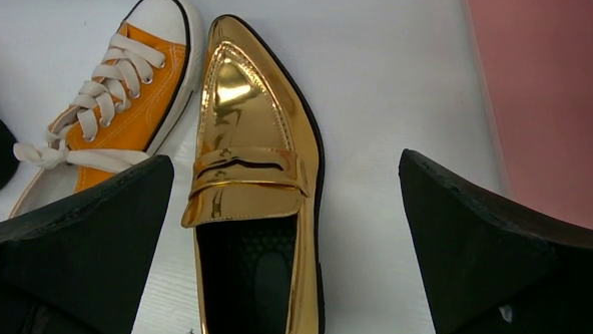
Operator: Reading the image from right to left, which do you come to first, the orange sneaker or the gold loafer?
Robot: the gold loafer
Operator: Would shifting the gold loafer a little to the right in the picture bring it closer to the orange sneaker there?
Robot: no
